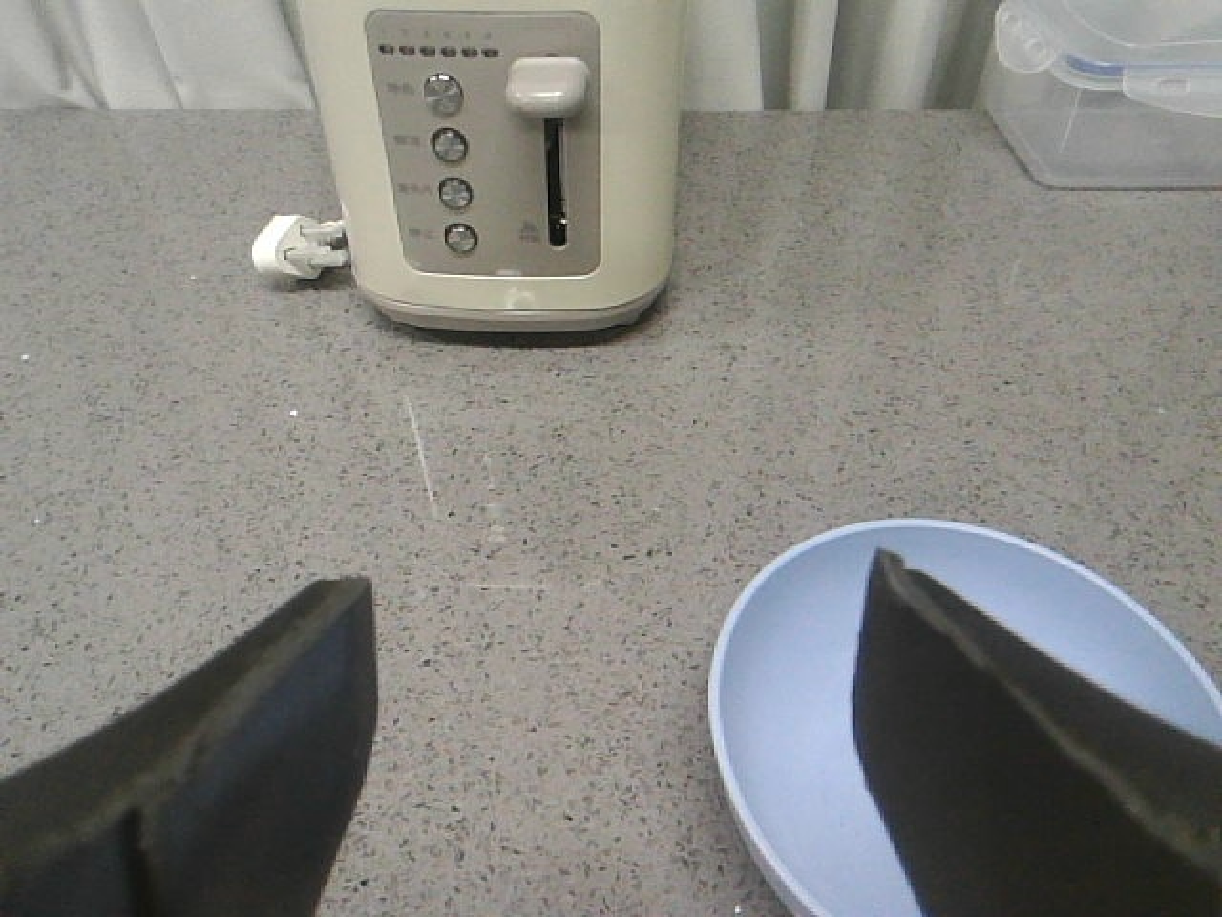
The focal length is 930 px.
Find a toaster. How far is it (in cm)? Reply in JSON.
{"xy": [503, 134], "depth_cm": 35.7}
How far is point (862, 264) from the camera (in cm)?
48.8
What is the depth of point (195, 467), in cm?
38.0
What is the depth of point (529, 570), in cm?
34.2
